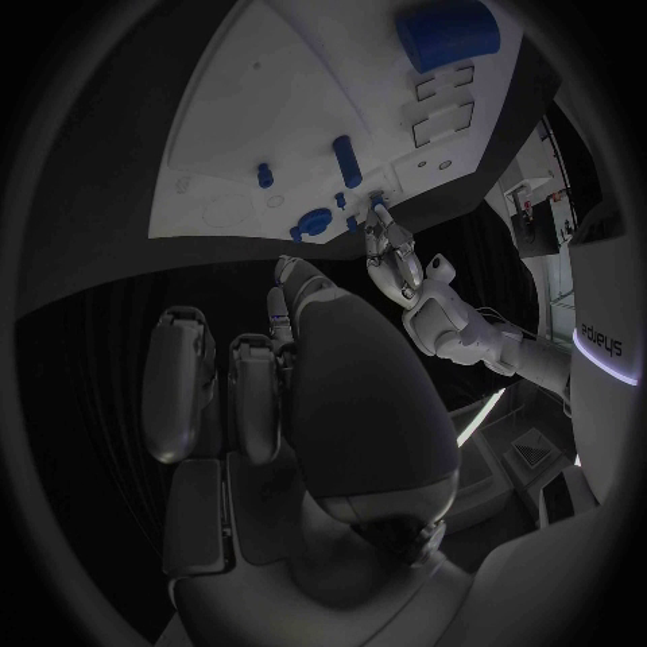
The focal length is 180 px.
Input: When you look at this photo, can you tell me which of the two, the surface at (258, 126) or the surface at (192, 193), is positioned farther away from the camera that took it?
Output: the surface at (192, 193)
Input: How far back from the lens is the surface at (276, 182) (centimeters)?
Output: 16.1 cm
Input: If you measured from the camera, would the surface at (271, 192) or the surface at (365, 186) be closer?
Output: the surface at (271, 192)
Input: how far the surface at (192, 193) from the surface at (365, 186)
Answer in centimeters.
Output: 22.6 cm
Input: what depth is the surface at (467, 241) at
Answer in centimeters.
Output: 101.4 cm
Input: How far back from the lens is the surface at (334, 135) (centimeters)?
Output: 12.3 cm
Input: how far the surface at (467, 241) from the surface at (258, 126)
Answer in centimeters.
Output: 149.7 cm
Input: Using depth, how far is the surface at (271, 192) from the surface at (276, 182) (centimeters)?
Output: 3.6 cm
